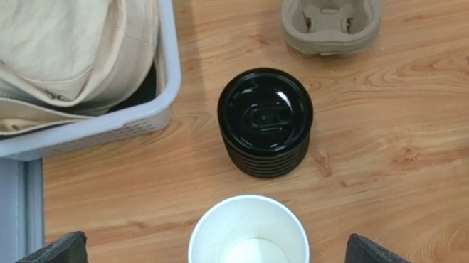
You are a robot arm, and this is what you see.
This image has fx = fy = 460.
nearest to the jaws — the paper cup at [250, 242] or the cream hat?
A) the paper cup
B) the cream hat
A
